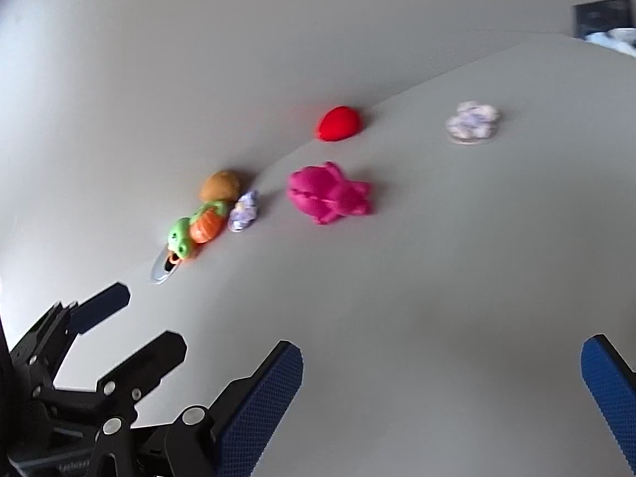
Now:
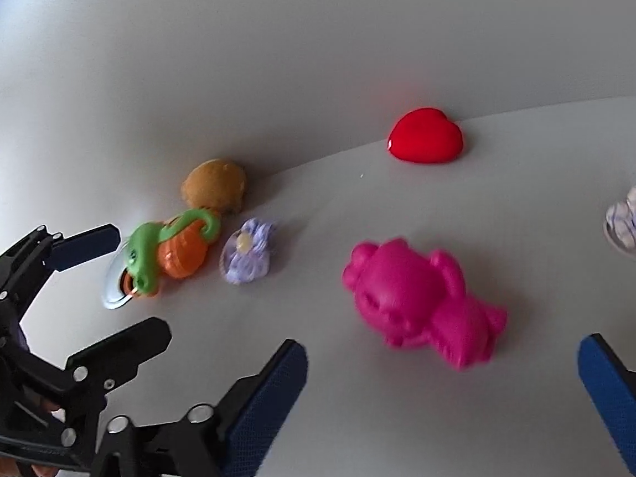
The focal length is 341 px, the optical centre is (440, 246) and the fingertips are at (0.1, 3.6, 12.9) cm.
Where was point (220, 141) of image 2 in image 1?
[218, 160]
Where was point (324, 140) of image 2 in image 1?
[282, 144]
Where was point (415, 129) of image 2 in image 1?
[331, 121]
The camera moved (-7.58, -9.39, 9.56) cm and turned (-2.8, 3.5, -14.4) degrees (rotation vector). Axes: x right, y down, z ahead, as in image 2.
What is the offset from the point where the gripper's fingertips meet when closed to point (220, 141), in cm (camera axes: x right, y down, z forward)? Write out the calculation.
Match in image 1: (218, 160)
Lens distortion: too large to triangulate
Estimated depth ≈ 18.1 cm
Right of the camera ≈ -14.4 cm
Down from the camera ≈ -6.8 cm
From the fingertips = (right, down, depth) − fingertips = (-14.4, -6.8, 18.1) − (0.1, 3.6, 12.9) = (-14.5, -10.4, 5.2) cm
If I closed now, would that point be between the fingertips? no
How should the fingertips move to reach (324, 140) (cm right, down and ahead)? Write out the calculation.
Match in image 1: (282, 144)
Lens distortion: too large to triangulate
Estimated depth ≈ 21.6 cm
Right of the camera ≈ -8.0 cm
Down from the camera ≈ -7.2 cm
From the fingertips = (right, down, depth) − fingertips = (-8.0, -7.2, 21.6) − (0.1, 3.6, 12.9) = (-8.1, -10.8, 8.7) cm
If I closed now, would that point be between the fingertips? no
